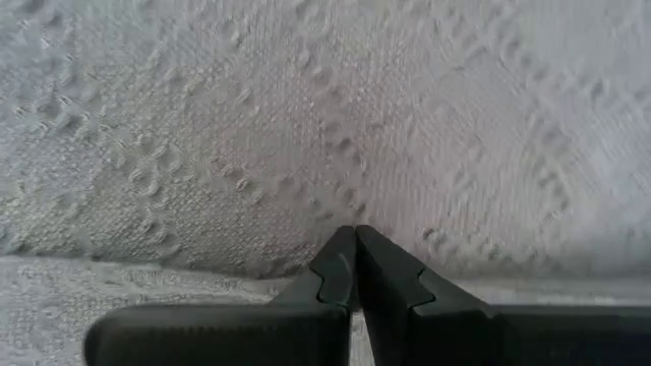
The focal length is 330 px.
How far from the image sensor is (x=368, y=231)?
99 millimetres

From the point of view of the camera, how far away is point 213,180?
0.105 m

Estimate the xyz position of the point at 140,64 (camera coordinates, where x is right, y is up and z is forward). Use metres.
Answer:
(-0.055, 0.036, 0.096)

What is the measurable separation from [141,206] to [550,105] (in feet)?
0.462

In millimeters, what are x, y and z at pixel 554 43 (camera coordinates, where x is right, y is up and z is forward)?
(75, 48, 108)

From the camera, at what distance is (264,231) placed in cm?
11.0

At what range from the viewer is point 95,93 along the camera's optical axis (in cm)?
9.6

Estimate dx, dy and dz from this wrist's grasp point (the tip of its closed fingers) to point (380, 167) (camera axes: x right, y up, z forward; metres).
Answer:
(0.007, 0.025, 0.001)

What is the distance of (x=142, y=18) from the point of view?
9.4 centimetres

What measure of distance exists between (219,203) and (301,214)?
2.7cm

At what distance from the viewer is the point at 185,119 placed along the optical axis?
10.0 centimetres

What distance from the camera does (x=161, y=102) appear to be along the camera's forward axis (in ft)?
0.324

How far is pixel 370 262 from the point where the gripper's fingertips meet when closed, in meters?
0.027

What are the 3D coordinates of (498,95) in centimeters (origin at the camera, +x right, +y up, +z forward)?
(5.7, 3.1, 11.0)

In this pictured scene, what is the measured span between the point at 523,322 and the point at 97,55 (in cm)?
11.8

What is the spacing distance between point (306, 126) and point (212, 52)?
36 millimetres

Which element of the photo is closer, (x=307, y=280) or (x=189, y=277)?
(x=307, y=280)

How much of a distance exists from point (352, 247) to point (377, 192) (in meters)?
0.031

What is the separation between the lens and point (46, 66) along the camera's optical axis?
9.3 centimetres

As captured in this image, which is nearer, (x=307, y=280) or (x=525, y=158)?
(x=307, y=280)

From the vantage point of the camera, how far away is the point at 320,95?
10.4 centimetres

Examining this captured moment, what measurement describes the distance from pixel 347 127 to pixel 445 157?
0.116 feet

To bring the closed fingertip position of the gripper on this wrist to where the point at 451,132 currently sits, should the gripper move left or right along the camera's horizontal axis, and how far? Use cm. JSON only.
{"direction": "right", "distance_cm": 3.1}

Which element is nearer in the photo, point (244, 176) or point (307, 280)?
point (307, 280)
